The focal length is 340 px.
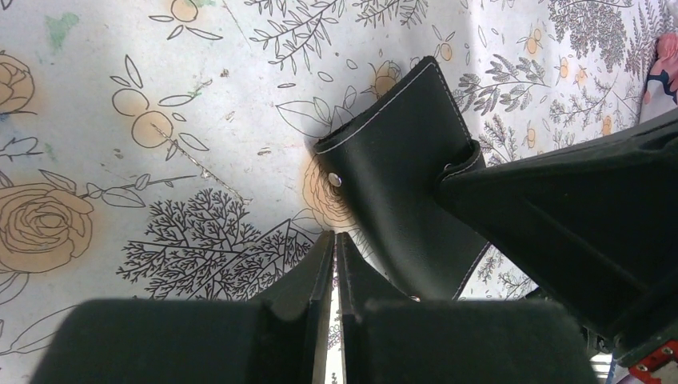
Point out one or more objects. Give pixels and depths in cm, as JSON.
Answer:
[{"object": "black card holder", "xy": [400, 171], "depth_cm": 15.2}]

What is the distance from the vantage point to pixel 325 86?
147 mm

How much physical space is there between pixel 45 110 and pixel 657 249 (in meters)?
0.186

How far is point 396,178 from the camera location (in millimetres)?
151

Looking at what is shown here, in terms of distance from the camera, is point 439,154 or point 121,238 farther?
point 439,154

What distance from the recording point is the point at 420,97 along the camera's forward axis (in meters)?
0.154

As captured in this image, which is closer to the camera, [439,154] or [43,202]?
[43,202]

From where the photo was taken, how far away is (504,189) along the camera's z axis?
133 millimetres

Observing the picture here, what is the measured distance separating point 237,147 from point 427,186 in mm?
87

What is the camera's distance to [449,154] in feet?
0.548

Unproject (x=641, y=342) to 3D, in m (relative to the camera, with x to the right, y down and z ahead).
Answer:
(0.090, 0.044, 0.102)

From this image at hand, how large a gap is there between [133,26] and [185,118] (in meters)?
0.031

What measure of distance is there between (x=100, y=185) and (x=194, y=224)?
31 mm

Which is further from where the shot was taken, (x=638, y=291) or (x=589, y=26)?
(x=589, y=26)

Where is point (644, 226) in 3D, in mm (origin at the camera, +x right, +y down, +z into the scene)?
(93, 10, 104)

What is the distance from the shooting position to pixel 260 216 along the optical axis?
0.135 metres

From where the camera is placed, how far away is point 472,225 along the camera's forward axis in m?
0.151

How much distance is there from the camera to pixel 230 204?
12.8 centimetres
